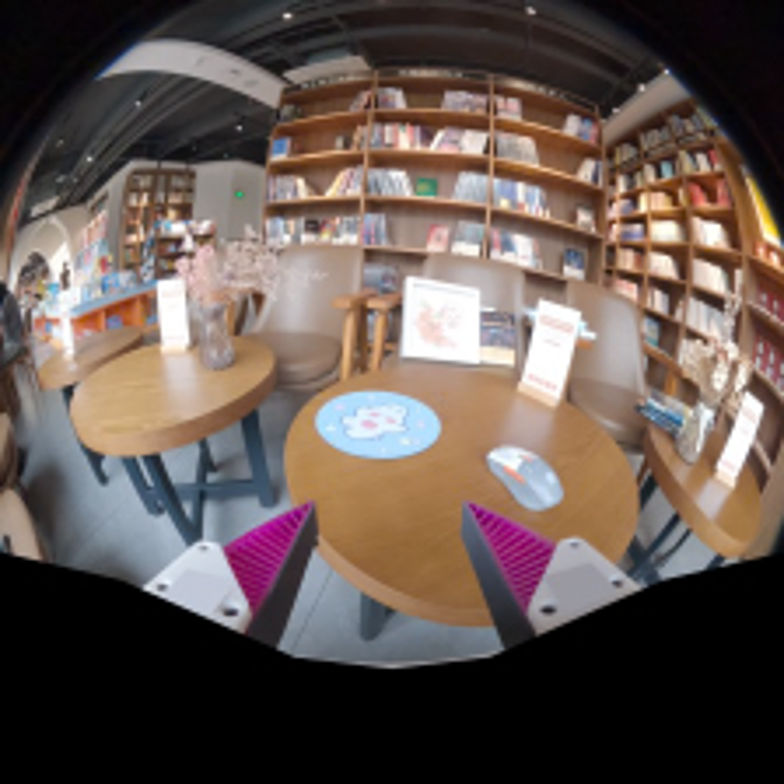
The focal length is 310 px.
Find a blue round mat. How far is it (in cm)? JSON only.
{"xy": [379, 425], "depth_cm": 49.5}
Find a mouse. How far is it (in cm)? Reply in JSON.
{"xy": [526, 474], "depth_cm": 35.5}
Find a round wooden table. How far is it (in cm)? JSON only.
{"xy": [369, 526], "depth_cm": 31.0}
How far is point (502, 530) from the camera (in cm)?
11.8
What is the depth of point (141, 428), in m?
0.38
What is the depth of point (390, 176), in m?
1.74
